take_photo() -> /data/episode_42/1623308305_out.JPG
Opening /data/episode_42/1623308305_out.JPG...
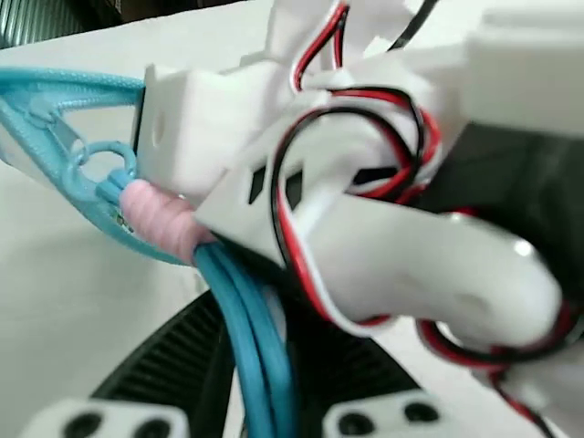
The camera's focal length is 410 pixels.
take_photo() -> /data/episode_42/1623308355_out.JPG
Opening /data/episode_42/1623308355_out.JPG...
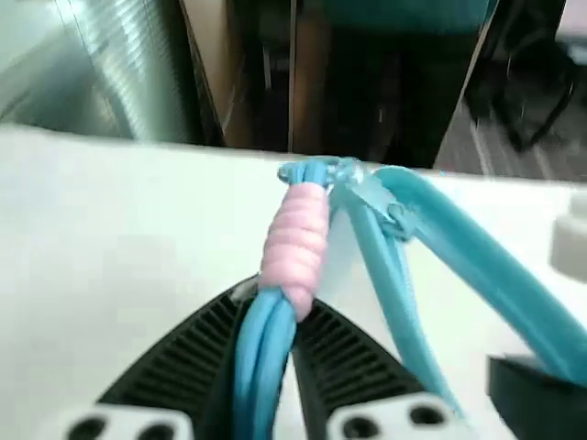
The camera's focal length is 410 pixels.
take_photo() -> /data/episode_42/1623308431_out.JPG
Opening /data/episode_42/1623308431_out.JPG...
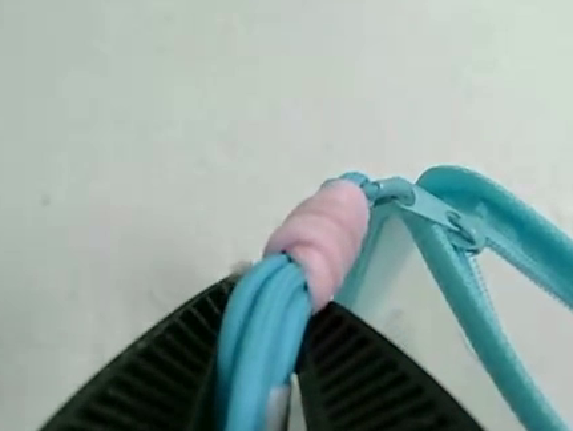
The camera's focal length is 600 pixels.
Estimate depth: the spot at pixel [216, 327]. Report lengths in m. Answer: 0.113 m
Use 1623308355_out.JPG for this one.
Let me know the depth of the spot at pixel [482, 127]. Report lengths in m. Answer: 1.912 m
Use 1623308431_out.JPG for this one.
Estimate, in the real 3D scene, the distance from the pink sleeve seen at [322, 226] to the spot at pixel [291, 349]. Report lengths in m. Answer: 0.029 m
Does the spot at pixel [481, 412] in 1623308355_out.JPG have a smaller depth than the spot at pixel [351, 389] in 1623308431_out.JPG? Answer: no
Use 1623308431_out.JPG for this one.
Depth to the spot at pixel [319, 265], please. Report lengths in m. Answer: 0.115 m
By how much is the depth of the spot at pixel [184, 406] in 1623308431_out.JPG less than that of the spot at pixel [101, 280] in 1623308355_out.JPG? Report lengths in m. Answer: 0.356 m
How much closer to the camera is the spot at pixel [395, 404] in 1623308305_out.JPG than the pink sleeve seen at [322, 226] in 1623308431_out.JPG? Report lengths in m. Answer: 0.049 m
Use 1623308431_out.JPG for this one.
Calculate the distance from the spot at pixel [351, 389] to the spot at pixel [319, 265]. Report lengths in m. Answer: 0.027 m
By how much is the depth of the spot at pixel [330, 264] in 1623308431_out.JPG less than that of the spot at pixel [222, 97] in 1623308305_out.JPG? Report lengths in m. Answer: 0.020 m
